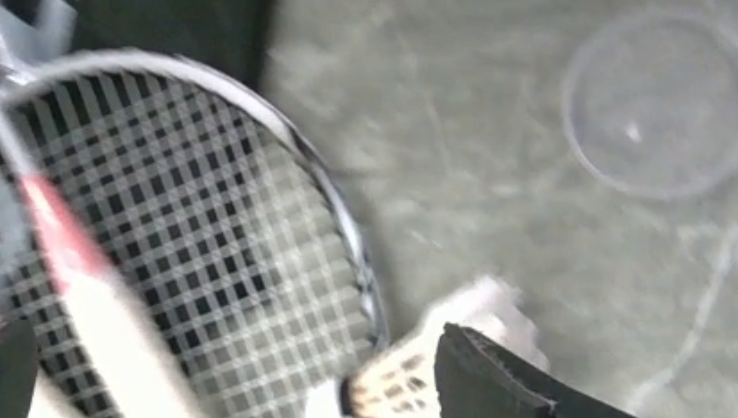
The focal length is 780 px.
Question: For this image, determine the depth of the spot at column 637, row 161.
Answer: 296 mm

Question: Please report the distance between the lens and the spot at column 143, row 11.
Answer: 298 mm

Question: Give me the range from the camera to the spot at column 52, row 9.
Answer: 303 mm

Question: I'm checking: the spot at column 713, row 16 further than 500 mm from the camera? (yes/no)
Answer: No

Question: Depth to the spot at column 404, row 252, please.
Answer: 301 mm

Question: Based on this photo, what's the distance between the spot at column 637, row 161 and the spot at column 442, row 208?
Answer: 71 mm

